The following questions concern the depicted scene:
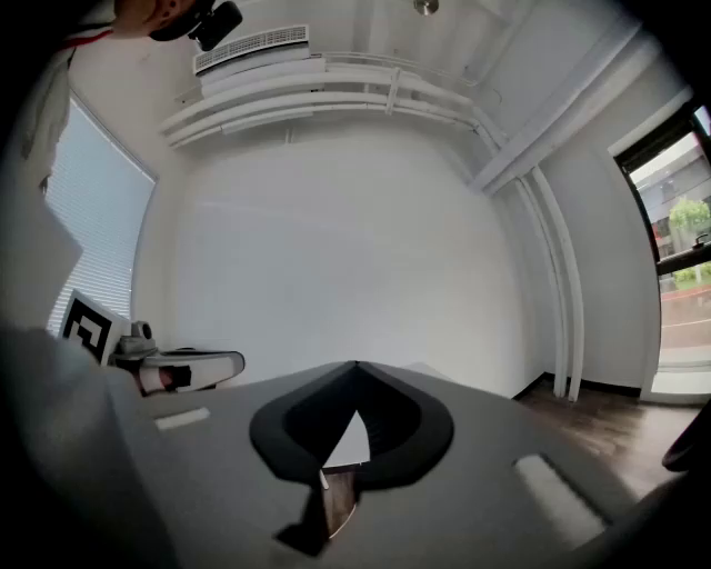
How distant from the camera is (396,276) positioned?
104.2cm

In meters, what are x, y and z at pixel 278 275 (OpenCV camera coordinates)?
(-0.488, -0.033, 0.968)

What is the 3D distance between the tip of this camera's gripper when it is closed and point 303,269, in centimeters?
94.9

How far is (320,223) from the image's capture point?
105.7 cm

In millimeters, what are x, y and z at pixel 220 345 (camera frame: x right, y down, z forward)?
(-866, 408, 842)

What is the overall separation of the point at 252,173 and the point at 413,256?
1.411 meters

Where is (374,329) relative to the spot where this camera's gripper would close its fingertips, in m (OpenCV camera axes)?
(0.108, 0.239, 0.861)

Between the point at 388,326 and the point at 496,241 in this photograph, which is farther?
the point at 496,241

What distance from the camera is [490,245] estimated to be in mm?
1185

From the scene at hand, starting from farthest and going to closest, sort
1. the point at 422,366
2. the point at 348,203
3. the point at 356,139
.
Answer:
1. the point at 356,139
2. the point at 348,203
3. the point at 422,366

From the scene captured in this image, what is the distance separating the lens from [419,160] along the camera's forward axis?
127.0 centimetres

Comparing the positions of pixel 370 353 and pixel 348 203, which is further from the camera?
pixel 348 203

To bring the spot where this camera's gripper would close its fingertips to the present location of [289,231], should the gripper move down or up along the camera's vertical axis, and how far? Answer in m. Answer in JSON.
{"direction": "up", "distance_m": 0.372}

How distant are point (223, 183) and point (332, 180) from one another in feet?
3.038

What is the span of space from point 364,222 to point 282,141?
1132mm

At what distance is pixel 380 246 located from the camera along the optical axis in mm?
1070

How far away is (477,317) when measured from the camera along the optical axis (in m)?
1.051

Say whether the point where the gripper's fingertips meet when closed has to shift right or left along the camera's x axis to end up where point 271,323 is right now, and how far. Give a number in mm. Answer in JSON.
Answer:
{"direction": "left", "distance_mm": 504}

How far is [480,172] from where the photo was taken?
1.091m

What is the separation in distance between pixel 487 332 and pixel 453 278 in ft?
1.646

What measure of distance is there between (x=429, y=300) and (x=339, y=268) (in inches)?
24.19

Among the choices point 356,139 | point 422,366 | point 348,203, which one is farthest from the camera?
point 356,139

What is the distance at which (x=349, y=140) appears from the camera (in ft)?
4.064

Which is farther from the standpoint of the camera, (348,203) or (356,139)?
(356,139)

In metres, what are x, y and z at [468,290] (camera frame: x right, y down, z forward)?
(0.798, 0.074, 1.081)

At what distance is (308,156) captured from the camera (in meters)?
1.162

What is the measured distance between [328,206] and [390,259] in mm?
561
